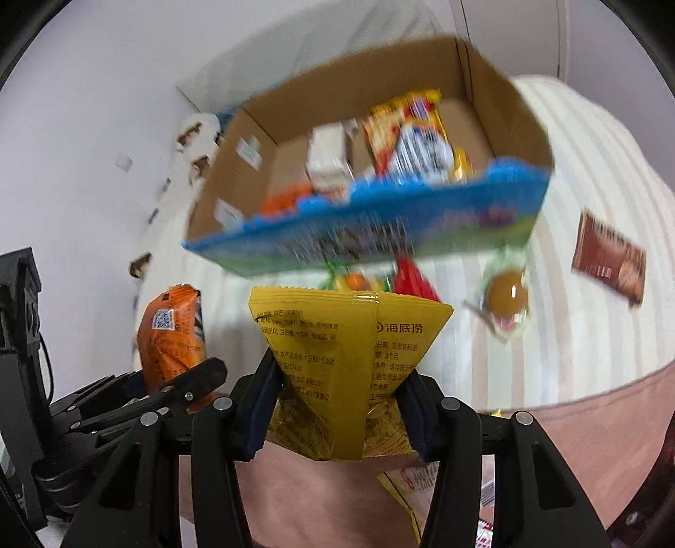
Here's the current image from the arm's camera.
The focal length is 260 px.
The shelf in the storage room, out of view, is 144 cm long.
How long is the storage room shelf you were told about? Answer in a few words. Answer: 144 cm
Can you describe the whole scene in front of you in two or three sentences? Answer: My black gripper is at a yellow packet with printed text, above a surface covered in striped and pinkish-brown fabric. Behind it is an open cardboard box with a colourful blue and green front and a few packaged items inside. More wrapped items lie around the box, including an orange packet on the left and a brown one on the right.
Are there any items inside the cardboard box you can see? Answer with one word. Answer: Yes
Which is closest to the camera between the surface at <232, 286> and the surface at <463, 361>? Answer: The surface at <463, 361>
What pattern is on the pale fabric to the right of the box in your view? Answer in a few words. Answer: Soft stripes
